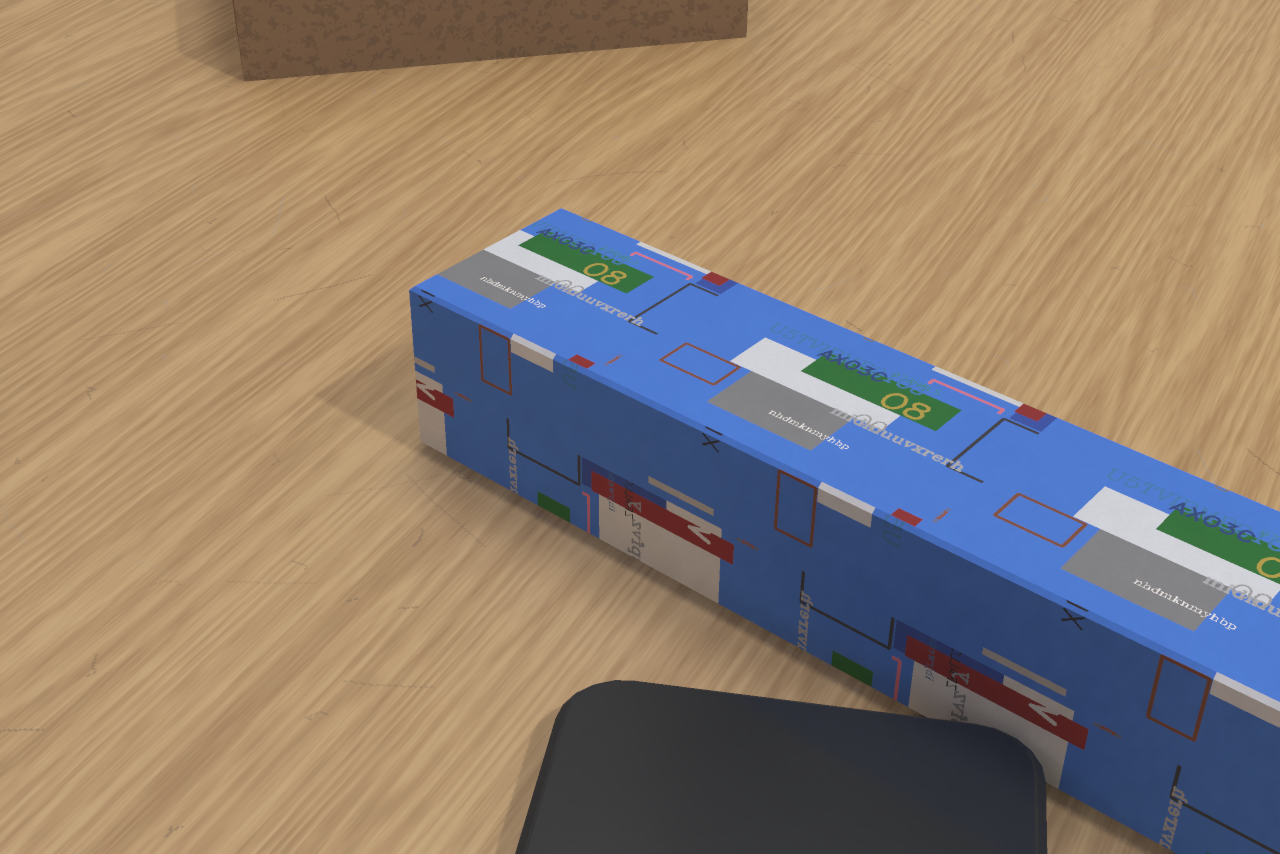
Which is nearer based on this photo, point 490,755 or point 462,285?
point 490,755

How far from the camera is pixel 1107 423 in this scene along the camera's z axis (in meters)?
0.361

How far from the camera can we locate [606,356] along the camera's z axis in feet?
1.025

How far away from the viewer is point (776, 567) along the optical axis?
0.978 ft

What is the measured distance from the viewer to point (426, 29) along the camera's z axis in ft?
1.624

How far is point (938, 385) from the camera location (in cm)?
30.6

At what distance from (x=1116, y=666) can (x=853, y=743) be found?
1.66 inches

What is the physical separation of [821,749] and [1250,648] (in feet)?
0.213

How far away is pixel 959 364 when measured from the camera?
378 millimetres

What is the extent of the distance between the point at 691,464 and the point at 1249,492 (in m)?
0.116

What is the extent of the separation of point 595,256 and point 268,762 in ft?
0.379

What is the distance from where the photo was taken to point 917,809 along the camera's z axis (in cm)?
26.4

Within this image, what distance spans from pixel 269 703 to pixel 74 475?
0.078 metres

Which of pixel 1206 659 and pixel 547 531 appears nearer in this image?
pixel 1206 659

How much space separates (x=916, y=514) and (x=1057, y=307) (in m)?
0.137

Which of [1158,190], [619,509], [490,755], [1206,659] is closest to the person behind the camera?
[1206,659]

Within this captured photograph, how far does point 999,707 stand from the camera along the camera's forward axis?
0.278 m

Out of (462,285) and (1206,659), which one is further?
(462,285)

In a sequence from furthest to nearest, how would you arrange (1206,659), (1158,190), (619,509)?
(1158,190) > (619,509) > (1206,659)

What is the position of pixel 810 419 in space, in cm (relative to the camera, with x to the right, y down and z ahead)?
(2.8, -0.1, 29.7)

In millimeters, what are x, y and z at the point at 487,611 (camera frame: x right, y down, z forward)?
(-27, 32, 312)

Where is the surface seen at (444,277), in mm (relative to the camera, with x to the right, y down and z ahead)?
(-37, -28, 334)

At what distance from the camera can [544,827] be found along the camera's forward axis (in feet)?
0.854
